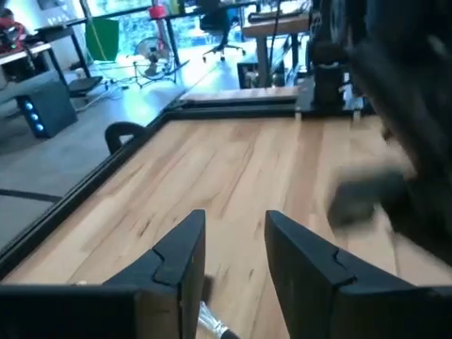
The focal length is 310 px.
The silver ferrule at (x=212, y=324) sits 0.205 m from the gripper's fingertips.
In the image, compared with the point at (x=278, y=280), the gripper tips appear higher.
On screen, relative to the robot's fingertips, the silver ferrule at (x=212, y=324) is lower.
